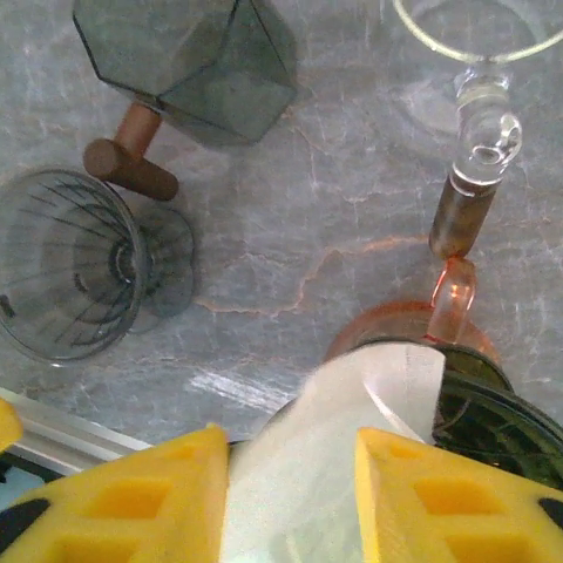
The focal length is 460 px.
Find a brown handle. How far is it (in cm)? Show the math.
Location: (115, 161)
Edge pixels: (125, 186), (153, 112)
Size in the image = √((153 − 125)² + (186 − 112)²) = 79 px
True size ≈ 4.0 cm
Depth = focal length × true size / size in the image = 460 × 4.0 / 79 = 23.3 cm
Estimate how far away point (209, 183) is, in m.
0.303
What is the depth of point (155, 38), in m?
0.203
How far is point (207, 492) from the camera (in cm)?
7.4
